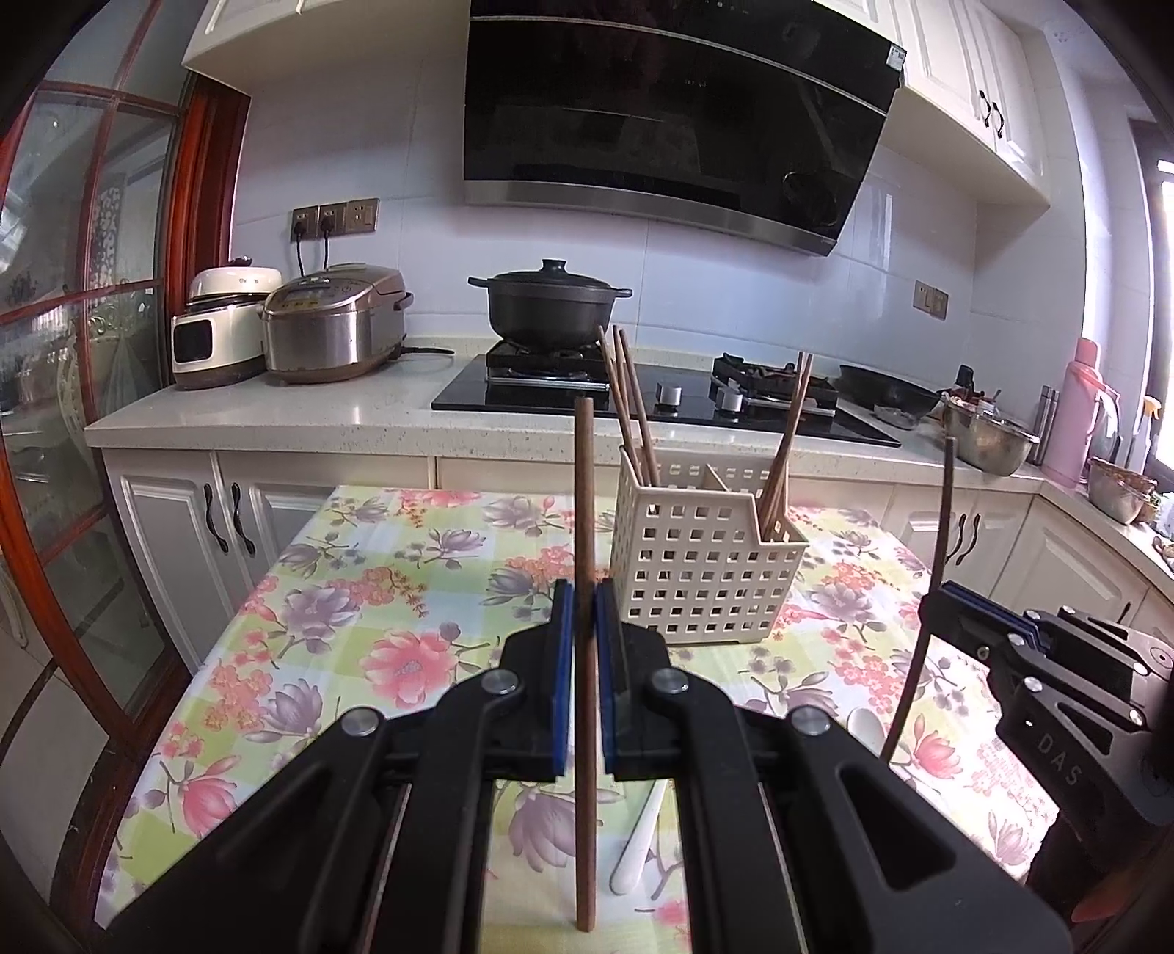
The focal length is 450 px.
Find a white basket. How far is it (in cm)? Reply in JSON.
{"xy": [695, 571], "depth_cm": 32.6}
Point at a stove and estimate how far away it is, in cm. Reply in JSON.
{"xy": [507, 379], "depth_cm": 73.5}
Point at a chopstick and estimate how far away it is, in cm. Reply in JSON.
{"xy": [637, 398], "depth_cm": 36.3}
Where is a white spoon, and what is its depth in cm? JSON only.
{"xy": [629, 866], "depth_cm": 18.6}
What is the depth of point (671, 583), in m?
0.329
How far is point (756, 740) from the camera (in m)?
0.068
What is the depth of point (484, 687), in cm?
7.7
